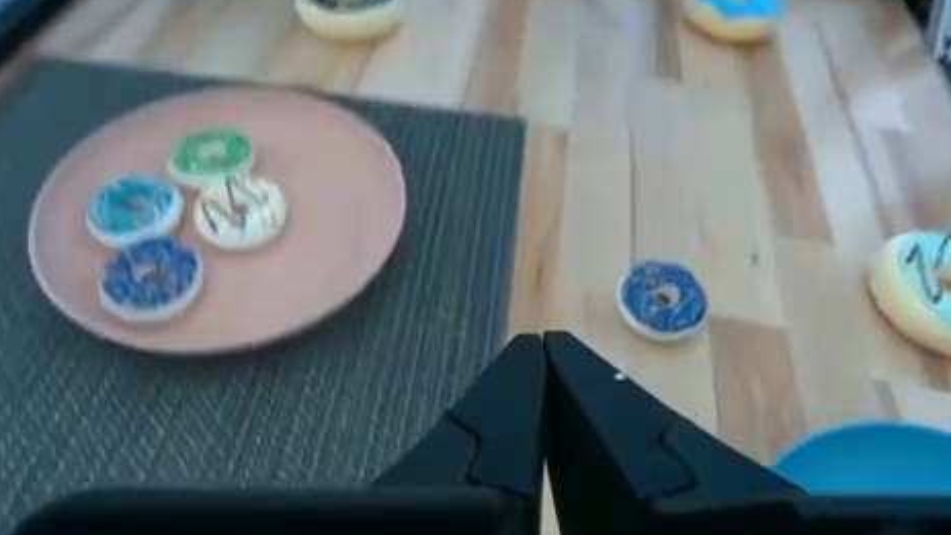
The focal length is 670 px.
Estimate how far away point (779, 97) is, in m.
0.529
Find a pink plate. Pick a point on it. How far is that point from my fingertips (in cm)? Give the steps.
Where the fingertips would meet: at (548, 367), depth ≈ 11.0 cm
Pink plate: at (339, 183), depth ≈ 40.7 cm
Forward = object depth - fingertip depth = 40.7 - 11.0 = 29.7 cm
Right of the fingertips ≈ -10.0 cm
Down from the fingertips ≈ -6.1 cm
Total distance = √(forward² + right² + down²) = √(29.7² + (-10.0)² + (-6.1)²) = 31.9 cm
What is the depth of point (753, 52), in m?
0.570
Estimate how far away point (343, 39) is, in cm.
52.2
